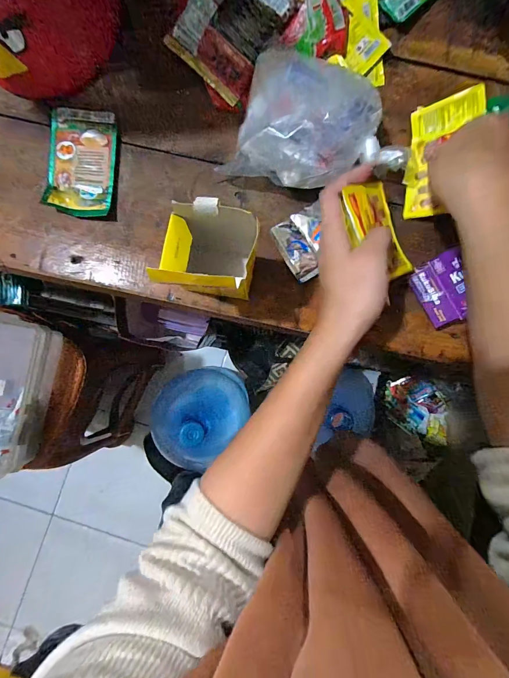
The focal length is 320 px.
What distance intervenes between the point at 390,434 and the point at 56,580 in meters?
1.322

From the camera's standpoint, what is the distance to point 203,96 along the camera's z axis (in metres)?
0.320

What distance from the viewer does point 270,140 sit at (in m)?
0.269

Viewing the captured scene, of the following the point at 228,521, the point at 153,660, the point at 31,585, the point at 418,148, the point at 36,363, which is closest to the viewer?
the point at 153,660

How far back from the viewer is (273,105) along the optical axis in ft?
0.892

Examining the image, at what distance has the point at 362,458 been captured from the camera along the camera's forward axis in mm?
452

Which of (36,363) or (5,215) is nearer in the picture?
(5,215)

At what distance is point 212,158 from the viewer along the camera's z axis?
12.50 inches

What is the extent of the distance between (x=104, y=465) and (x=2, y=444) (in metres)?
0.738

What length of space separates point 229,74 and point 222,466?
35.8cm

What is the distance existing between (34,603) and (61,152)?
157.4 centimetres

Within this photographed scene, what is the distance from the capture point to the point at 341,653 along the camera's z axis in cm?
16.2

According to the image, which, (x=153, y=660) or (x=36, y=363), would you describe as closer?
(x=153, y=660)

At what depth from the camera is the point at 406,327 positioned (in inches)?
12.44

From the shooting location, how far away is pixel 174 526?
260 mm

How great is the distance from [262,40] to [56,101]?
201mm

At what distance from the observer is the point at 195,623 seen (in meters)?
0.201

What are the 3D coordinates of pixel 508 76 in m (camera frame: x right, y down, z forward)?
(0.254, -0.264, 0.326)

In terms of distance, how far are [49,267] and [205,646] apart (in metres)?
0.326

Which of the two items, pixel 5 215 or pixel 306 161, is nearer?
pixel 306 161

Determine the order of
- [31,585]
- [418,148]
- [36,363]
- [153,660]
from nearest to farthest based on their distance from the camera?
[153,660], [418,148], [36,363], [31,585]

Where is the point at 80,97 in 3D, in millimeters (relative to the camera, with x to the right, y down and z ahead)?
(-166, -231, 310)

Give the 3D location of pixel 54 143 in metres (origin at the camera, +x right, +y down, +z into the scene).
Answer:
(-0.192, -0.188, 0.311)
